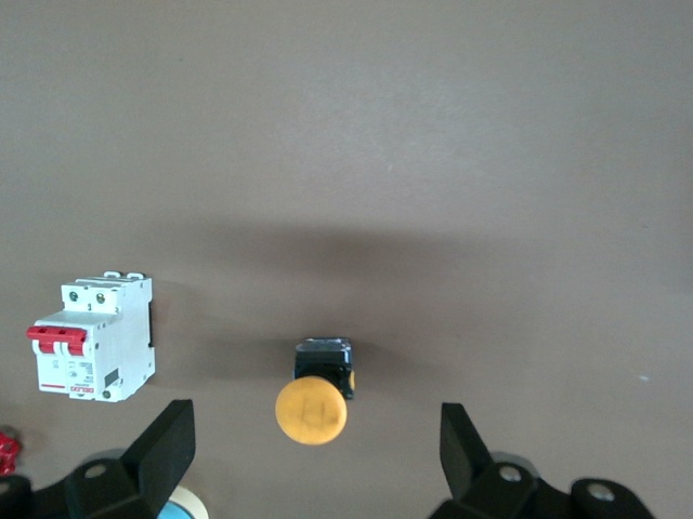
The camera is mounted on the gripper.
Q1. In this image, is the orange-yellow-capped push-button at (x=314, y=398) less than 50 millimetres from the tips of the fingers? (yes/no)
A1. No.

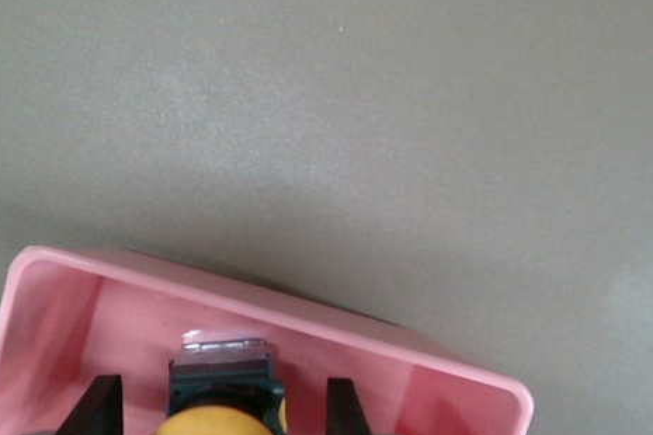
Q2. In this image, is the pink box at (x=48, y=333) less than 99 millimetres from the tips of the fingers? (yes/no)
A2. Yes.

